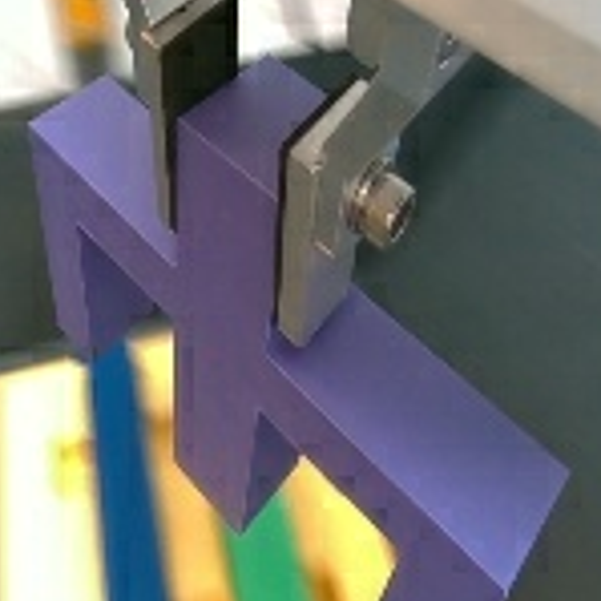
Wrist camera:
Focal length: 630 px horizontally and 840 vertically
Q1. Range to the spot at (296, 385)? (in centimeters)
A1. Approximately 14.8 cm.

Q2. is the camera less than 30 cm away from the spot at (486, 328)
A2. No.

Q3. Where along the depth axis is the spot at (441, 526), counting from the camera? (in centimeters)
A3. Approximately 13.3 cm.

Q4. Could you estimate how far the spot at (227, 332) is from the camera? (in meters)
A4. Approximately 0.158 m.

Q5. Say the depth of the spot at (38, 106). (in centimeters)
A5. Approximately 40.8 cm.

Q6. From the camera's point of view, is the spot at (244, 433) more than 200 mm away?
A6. No.

